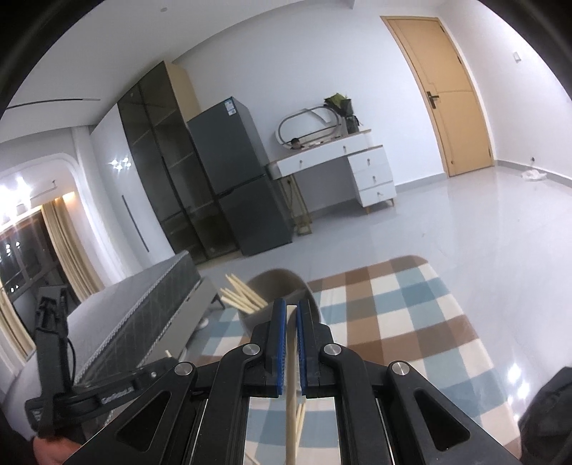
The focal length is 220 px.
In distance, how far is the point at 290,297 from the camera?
1.008 feet

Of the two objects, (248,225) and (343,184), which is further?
(343,184)

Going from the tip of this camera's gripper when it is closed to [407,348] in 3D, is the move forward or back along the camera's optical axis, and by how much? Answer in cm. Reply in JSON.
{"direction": "forward", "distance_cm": 16.8}

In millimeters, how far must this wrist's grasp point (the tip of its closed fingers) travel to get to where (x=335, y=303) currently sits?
373

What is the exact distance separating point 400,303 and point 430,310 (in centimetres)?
6.8

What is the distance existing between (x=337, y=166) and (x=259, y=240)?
1.103 meters

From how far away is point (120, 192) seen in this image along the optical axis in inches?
78.07

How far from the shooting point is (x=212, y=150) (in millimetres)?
1648

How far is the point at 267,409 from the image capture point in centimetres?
28.7

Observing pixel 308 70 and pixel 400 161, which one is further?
pixel 400 161

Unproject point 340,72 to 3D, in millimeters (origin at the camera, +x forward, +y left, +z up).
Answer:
(1690, -505, 1800)

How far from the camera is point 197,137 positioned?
1604 mm

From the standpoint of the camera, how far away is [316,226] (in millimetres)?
2112

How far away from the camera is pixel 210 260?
2.205m

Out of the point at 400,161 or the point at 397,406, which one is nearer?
the point at 397,406

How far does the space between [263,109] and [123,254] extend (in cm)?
235.5

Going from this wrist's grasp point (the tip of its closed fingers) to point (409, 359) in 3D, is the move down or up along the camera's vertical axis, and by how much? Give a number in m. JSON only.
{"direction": "down", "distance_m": 0.137}

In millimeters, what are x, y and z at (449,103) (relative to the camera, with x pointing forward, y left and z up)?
(1628, -1816, 1668)

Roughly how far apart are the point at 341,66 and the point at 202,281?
7.741 feet

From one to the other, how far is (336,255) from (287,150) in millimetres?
1285

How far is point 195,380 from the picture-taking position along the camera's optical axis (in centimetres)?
6.3

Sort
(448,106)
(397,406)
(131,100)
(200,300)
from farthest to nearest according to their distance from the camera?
(448,106) > (131,100) > (200,300) > (397,406)

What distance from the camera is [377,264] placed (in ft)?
1.800

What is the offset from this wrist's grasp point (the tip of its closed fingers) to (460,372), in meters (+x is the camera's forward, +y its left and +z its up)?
(0.077, -0.240, -0.141)

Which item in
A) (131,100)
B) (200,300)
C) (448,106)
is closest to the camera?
(200,300)

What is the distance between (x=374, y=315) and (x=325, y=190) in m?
2.024

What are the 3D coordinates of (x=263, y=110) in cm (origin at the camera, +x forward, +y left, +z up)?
(194.1, 28.9, 142.2)
